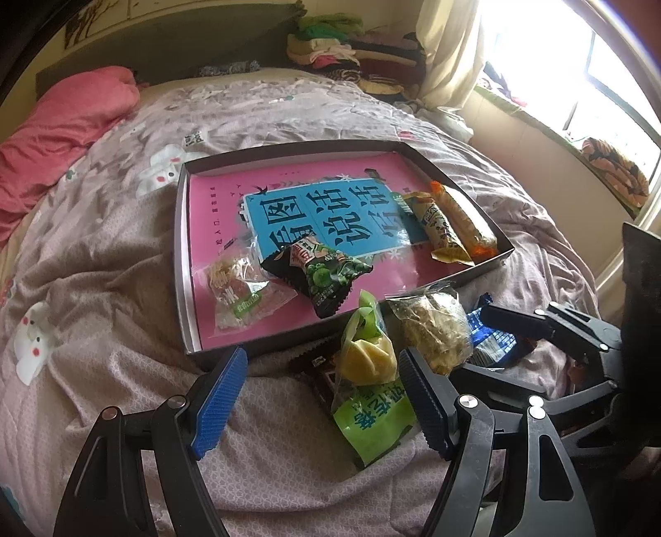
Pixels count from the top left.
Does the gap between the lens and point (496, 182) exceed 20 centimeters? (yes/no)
Yes
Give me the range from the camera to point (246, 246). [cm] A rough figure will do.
21 centimeters
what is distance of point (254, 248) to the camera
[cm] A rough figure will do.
21 centimeters
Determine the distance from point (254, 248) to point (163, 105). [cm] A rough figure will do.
73 centimeters
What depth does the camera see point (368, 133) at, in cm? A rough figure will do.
42 centimeters
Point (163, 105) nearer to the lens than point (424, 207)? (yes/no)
No
